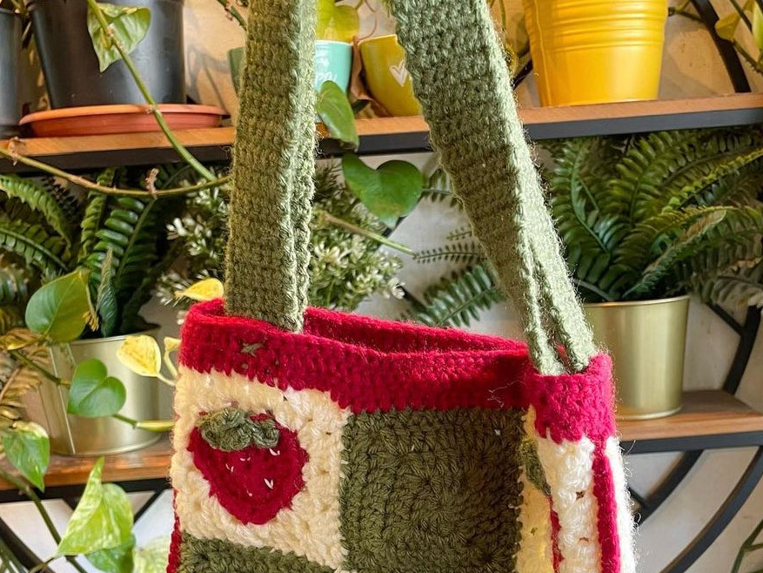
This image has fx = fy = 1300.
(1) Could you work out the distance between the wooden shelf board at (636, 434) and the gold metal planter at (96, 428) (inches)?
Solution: About 17.0 inches apart.
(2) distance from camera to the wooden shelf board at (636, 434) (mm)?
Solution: I'd estimate 1027 millimeters.
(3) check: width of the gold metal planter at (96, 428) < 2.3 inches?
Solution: no
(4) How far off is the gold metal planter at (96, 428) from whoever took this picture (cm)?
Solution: Looks like 105.0 centimeters.
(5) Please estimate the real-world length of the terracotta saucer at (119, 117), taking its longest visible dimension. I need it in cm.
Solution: Around 15.7 centimeters long.
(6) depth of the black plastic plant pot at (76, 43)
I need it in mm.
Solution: Depth: 984 millimeters.
